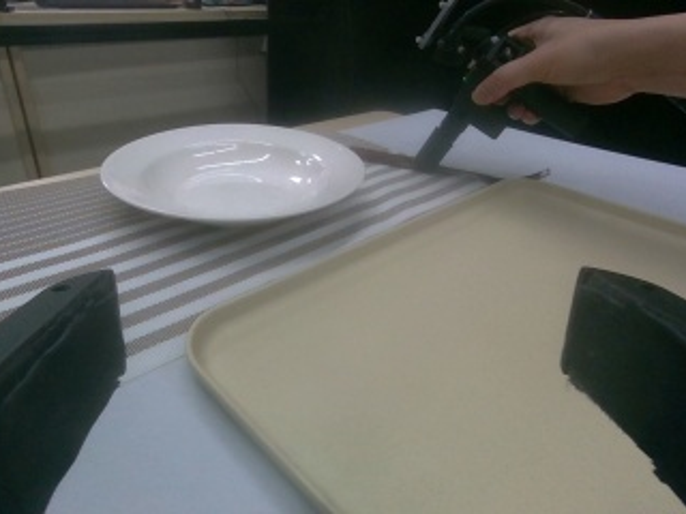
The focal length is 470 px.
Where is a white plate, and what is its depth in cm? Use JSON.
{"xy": [209, 174], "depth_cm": 42.9}
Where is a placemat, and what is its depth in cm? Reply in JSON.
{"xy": [1, 243], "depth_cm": 33.0}
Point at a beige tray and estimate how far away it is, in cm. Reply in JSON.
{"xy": [380, 365], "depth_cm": 23.5}
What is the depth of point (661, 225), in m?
0.369
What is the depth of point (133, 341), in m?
0.248
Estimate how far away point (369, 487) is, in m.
0.178
